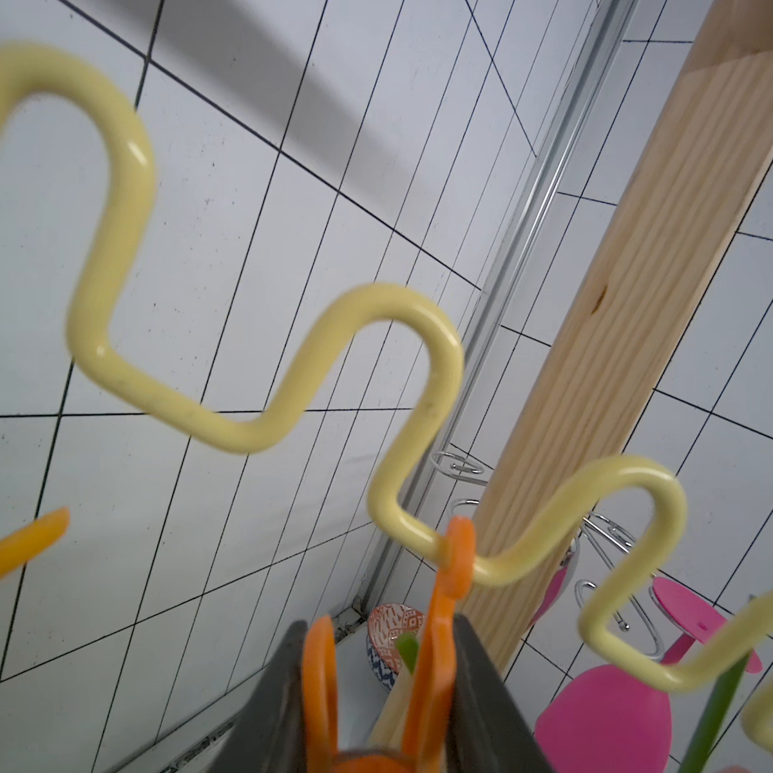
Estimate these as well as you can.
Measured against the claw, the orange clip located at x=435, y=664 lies right.
